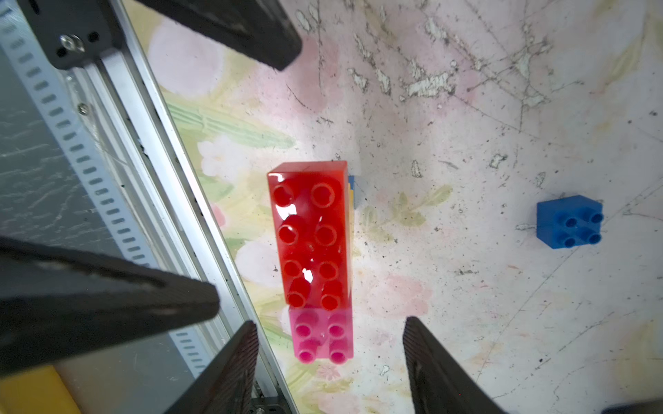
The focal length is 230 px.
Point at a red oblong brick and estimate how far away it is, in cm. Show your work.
Pixel: (309, 233)
Edge pixels: (276, 237), (348, 232)
Size in pixels = sqrt((348 - 276)^2 + (237 - 232)^2) = 72 px
Physical size ≈ 3.1 cm
Distance from the camera = focal length * physical size / size in pixels = 230 * 3.1 / 72 = 9.9 cm
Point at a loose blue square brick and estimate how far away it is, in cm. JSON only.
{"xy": [568, 222], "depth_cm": 17.9}
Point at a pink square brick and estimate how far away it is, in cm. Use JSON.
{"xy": [320, 336], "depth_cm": 11.5}
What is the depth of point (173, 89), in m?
0.204
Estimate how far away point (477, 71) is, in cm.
17.1
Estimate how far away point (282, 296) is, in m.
0.266
